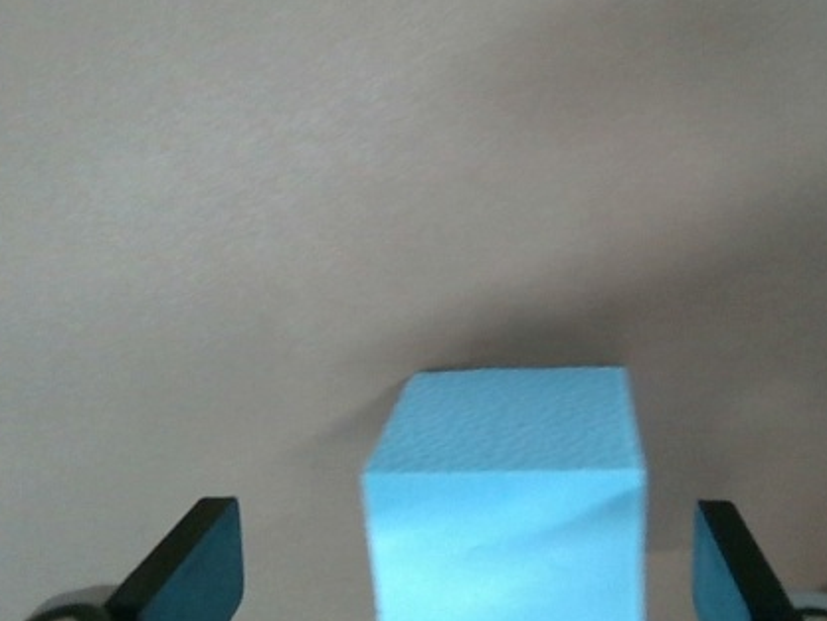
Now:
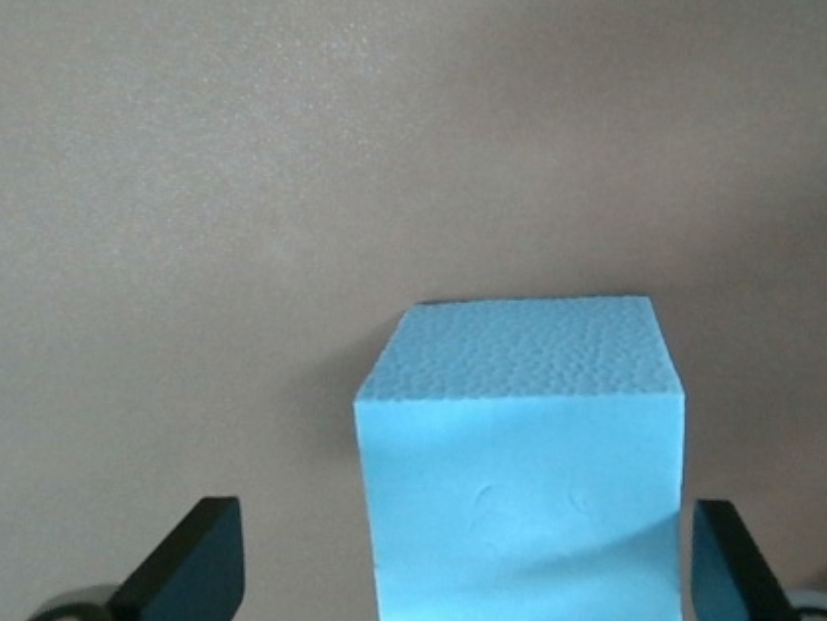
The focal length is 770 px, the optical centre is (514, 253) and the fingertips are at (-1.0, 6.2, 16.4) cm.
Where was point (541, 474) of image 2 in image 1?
[523, 536]
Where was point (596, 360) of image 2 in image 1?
[573, 434]
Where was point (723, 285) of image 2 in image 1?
[689, 356]
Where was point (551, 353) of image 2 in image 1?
[534, 425]
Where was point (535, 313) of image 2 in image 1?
[522, 383]
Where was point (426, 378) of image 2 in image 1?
[425, 450]
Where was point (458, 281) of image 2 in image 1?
[456, 349]
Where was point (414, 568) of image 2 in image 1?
[414, 615]
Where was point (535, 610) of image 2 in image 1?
out of view
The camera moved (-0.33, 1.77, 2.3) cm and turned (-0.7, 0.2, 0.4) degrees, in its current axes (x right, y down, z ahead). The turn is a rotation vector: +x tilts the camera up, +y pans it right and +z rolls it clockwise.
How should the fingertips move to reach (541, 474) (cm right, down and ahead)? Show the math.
Same point in image 1: (523, 536)
Lens distortion: small
Without the rotation = (523, 536) rotated by (0.7, -0.2, -0.4) degrees = (522, 525)
Parallax in y = 525 - 474 = 51 px
Pixels from centre = 525 - 253 = 272 px
Depth = (focal length * move down - pixels from centre * move ahead) / parallax = (770 * 1.77 - 272 * 2.3) / 51 = (1362.9 - 625.6) / 51 = 737.3 / 51 = 14.5 cm
Right of the camera = (x - centre x) * depth / focal length = (541 - 514) * 14.5 / 770 = 0.5 cm
Down from the camera = (y - centre y) * depth / focal length = (474 - 253) * 14.5 / 770 = 4.2 cm
Offset = (right, down, depth) - fingertips = (0.5, 4.2, 14.5) - (-1.0, 6.2, 16.4) = (1.5, -2.0, -1.9) cm
Between the fingers? no
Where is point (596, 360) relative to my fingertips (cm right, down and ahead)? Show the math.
Same point in image 1: (573, 434)
Lens distortion: small
Without the rotation = (573, 434) rotated by (0.7, -0.2, -0.4) degrees = (571, 424)
Parallax in y = 424 - 360 = 64 px
Pixels from centre = 424 - 253 = 171 px
Depth = (focal length * move down - pixels from centre * move ahead) / parallax = (770 * 1.77 - 171 * 2.3) / 64 = (1362.9 - 393.3) / 64 = 969.6 / 64 = 15.2 cm
Right of the camera = (x - centre x) * depth / focal length = (596 - 514) * 15.2 / 770 = 1.6 cm
Down from the camera = (y - centre y) * depth / focal length = (360 - 253) * 15.2 / 770 = 2.1 cm
Offset = (right, down, depth) - fingertips = (1.6, 2.1, 15.2) - (-1.0, 6.2, 16.4) = (2.6, -4.1, -1.2) cm
Between the fingers? no
